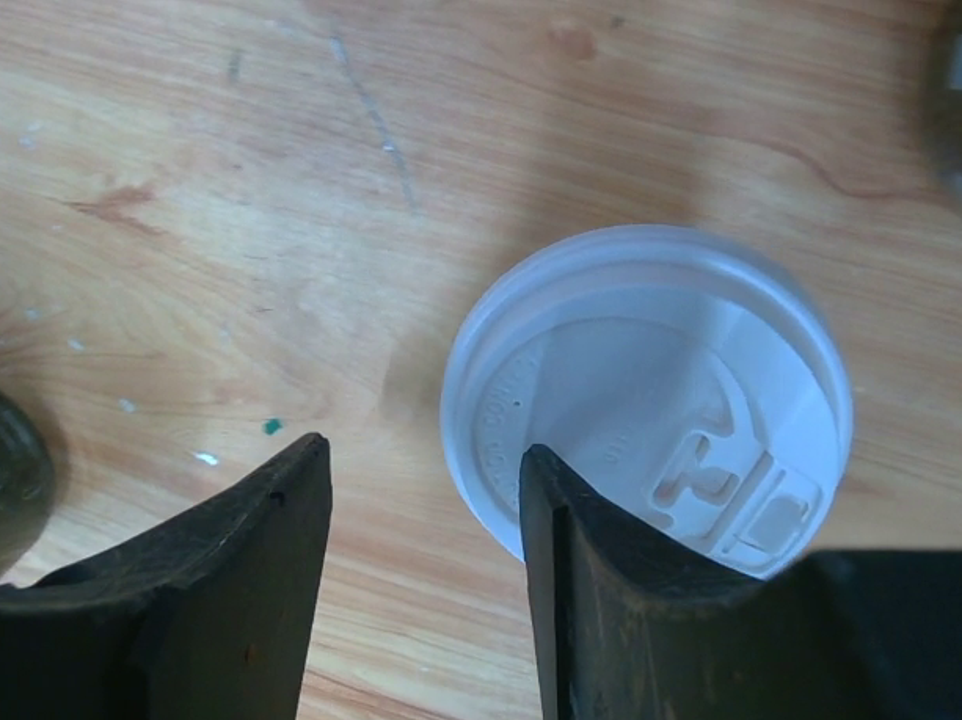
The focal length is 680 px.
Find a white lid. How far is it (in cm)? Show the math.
Location: (644, 358)
Edge pixels: (444, 380), (851, 412)
Size in pixels = sqrt((851 - 444)**2 + (412 - 380)**2) = 408 px
Real size ~ 8.5 cm
Depth = focal length * real size / size in pixels = 680 * 8.5 / 408 = 14.2 cm
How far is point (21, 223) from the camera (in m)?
0.171
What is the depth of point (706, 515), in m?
0.145
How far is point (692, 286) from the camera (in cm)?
12.8
